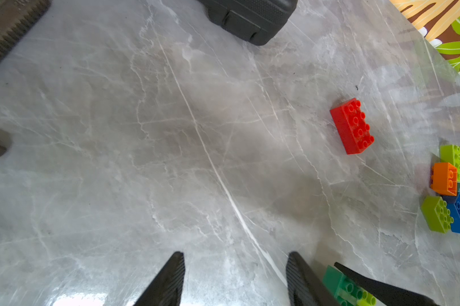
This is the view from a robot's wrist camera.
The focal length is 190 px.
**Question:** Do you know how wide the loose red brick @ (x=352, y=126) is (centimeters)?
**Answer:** The loose red brick @ (x=352, y=126): about 3.7 cm.

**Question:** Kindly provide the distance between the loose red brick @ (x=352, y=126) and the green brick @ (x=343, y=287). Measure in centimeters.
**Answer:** I get 17.6 cm.

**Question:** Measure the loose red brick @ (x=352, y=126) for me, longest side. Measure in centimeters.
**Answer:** I make the loose red brick @ (x=352, y=126) about 6.5 cm.

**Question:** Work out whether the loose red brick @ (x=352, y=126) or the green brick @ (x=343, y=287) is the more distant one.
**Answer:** Probably the loose red brick.

